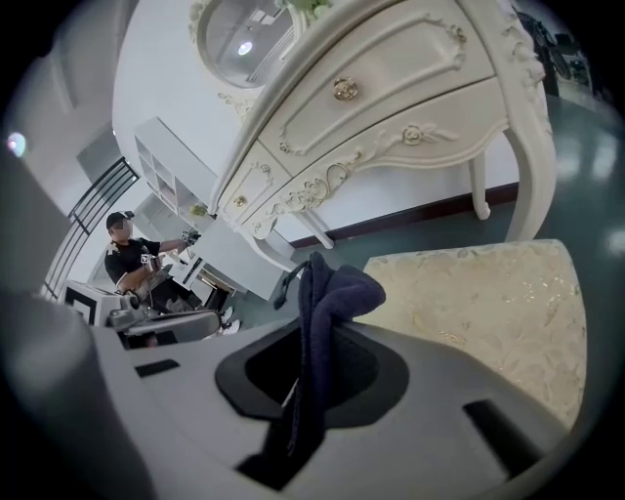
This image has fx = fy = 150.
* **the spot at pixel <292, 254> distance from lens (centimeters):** 147.7
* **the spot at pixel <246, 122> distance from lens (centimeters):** 22.0
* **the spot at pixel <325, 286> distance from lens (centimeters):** 10.7
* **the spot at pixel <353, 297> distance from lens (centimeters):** 9.6
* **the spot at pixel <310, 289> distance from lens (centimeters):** 10.6
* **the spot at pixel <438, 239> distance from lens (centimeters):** 59.6
